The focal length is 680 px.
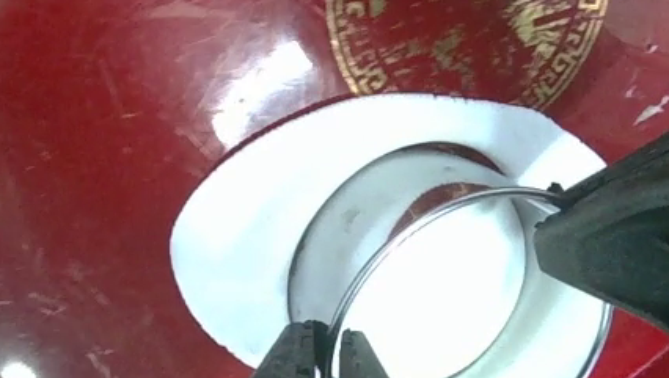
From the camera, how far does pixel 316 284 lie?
15.7 cm

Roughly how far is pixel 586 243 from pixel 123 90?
9.5 cm

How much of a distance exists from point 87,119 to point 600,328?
0.131 m

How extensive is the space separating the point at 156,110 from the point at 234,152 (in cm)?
1.8

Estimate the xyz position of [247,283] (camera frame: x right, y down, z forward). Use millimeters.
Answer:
(-20, 22, 157)

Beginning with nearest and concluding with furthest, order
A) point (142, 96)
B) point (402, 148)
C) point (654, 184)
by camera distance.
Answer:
point (654, 184)
point (142, 96)
point (402, 148)

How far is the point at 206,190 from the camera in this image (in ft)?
0.481

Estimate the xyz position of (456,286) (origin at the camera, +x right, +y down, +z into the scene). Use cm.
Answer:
(3.0, 2.4, 16.8)

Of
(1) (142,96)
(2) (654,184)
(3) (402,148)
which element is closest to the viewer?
(2) (654,184)

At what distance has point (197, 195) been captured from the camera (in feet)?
0.480

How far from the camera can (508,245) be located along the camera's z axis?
0.169 meters

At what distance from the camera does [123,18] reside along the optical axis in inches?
5.11

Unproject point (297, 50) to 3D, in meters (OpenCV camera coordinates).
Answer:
(-0.008, -0.028, 0.143)

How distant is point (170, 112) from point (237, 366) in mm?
65

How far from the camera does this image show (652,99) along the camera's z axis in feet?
0.588

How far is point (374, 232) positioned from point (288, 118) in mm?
32

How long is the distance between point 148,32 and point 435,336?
98 mm

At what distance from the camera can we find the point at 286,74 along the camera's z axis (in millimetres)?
144

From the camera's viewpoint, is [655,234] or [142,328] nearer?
[655,234]

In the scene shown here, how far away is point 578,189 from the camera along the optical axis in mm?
141

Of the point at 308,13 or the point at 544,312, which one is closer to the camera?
the point at 308,13

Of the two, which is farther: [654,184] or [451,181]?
[451,181]

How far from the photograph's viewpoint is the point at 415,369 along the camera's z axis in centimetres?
17.1
